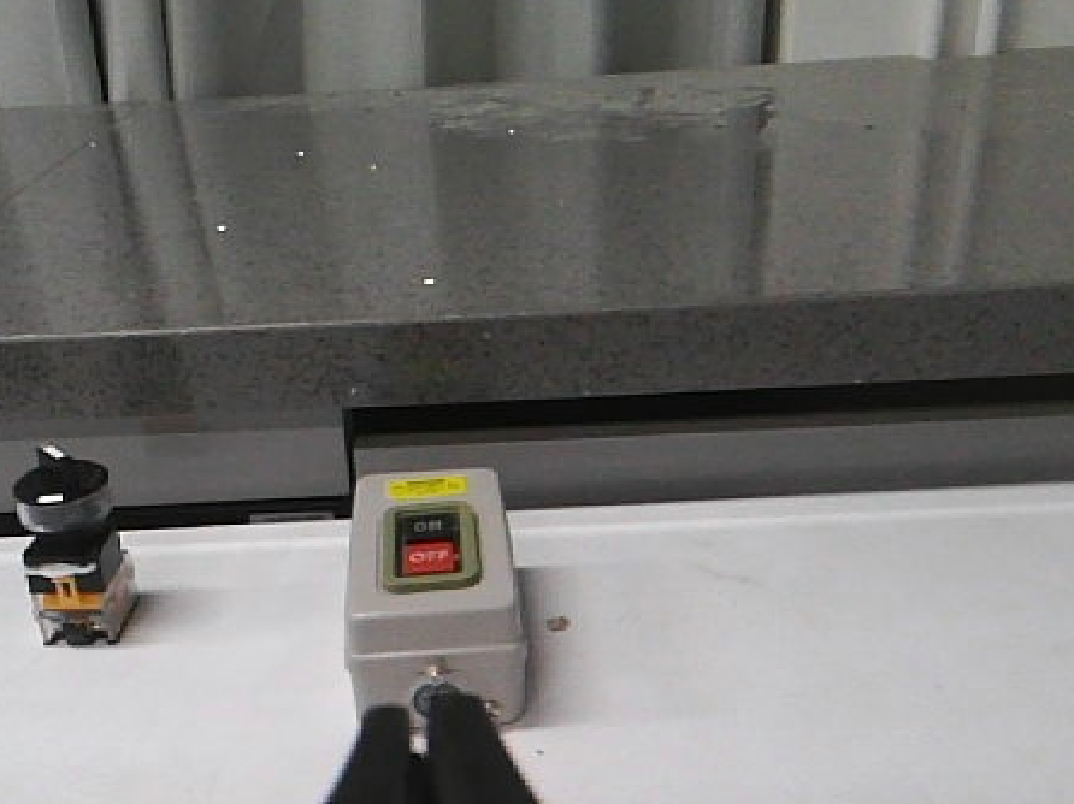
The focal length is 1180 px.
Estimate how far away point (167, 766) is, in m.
0.392
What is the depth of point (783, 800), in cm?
36.0
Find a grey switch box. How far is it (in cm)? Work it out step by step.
Position in the image: (432, 610)
Edges: (347, 595), (516, 595)
Apparent size = 516 - 347 = 169 px
Physical size ≈ 5.5 cm
Distance = focal length * physical size / apparent size = 1180 * 5.5 / 169 = 38.4 cm
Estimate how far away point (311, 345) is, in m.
0.492
